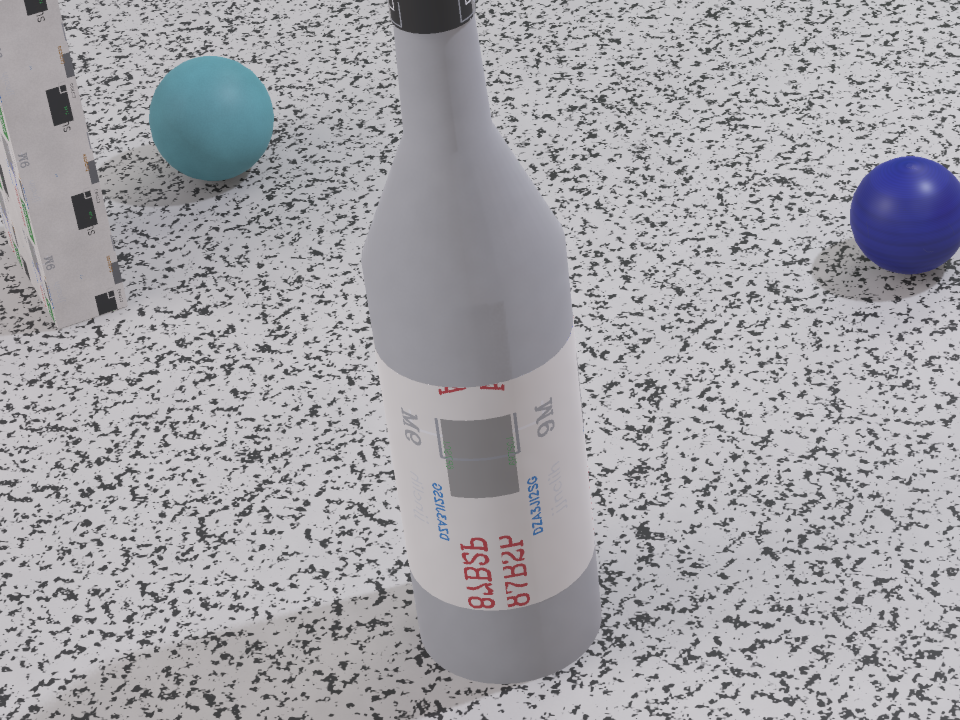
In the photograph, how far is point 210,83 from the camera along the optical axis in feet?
4.148

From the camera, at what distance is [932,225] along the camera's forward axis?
1.133 m

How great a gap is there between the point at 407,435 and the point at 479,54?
15.5cm

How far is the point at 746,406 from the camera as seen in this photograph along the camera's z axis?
3.606 ft

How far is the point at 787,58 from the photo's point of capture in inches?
53.13

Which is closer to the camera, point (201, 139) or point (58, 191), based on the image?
point (58, 191)

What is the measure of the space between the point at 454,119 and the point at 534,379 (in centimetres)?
10.7

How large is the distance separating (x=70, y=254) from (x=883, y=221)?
39.5 cm

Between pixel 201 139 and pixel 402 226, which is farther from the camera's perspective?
pixel 201 139

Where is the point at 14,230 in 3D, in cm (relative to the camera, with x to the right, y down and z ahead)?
(-23.9, -6.6, 123.5)

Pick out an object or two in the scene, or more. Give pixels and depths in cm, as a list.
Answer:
- ball (907, 215): 113.2 cm

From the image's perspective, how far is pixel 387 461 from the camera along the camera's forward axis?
109.4cm

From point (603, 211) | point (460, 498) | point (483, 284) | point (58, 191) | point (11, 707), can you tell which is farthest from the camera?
point (603, 211)

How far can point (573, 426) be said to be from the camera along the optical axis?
920 mm

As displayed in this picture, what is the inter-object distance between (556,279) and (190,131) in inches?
17.10

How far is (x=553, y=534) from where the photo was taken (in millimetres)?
933

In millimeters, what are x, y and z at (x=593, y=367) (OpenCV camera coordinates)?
(53, 4, 1135)

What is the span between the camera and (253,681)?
0.986 meters
